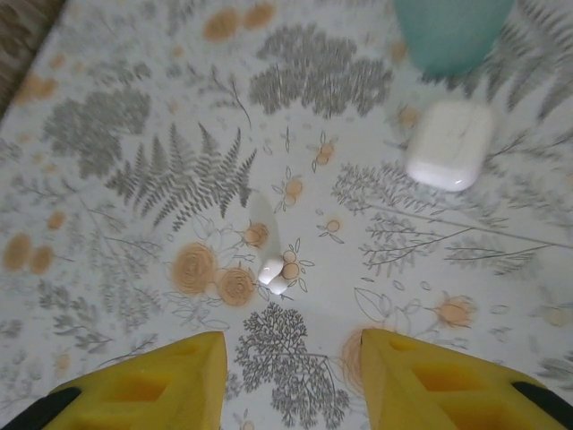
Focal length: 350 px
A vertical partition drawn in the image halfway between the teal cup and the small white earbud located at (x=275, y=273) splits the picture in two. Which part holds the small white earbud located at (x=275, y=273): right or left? left
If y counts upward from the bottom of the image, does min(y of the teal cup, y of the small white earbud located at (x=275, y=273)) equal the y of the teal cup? no
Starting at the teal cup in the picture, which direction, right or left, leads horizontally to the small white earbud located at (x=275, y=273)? left
